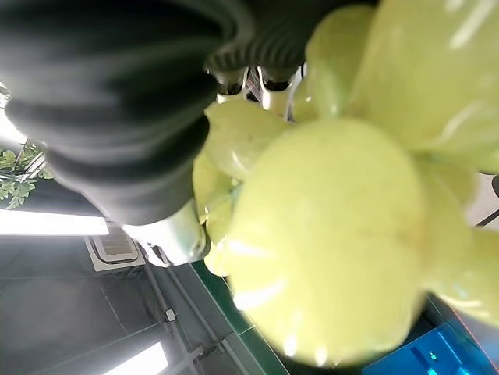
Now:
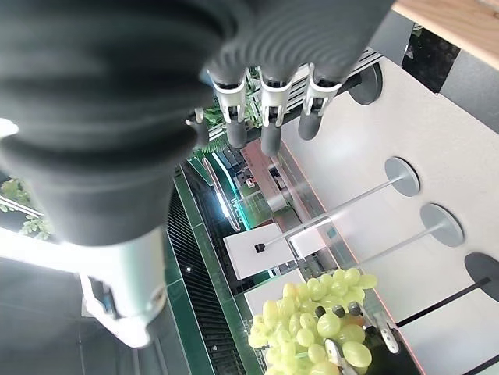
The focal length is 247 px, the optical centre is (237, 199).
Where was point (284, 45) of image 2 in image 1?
on the gripper
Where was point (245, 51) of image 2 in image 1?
on the gripper
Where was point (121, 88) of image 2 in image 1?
on the gripper
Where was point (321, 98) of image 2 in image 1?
moved
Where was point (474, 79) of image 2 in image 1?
out of view
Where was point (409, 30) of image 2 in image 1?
out of view
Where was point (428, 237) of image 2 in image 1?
hidden
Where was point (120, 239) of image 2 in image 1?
on the gripper
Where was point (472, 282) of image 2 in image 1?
hidden
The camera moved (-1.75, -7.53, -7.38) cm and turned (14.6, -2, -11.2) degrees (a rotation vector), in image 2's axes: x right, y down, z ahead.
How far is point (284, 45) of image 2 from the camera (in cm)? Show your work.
Same point in image 1: it moves with the camera, so can't triangulate
Estimated depth ≈ 7.2 cm
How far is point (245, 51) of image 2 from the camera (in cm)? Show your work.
Same point in image 1: it moves with the camera, so can't triangulate
Estimated depth ≈ 7.3 cm
